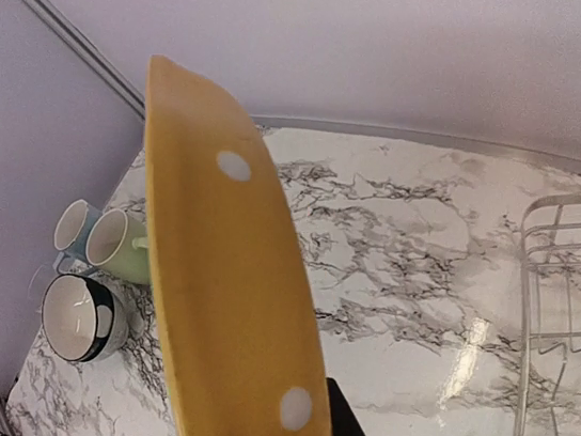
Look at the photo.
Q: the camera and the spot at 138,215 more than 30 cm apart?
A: yes
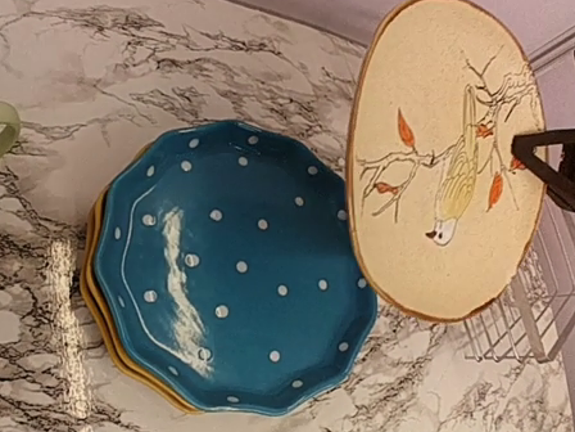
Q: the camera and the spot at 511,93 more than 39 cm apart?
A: no
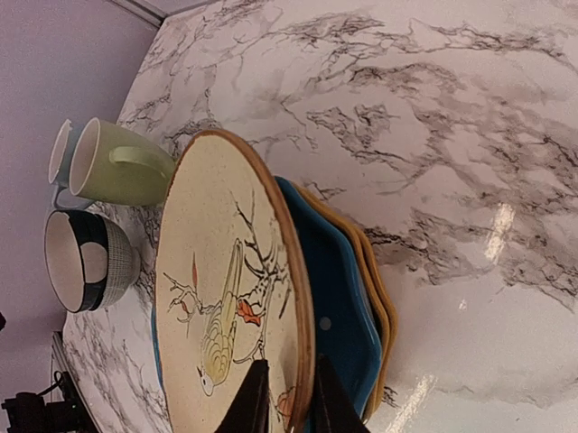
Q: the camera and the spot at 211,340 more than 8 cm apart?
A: yes
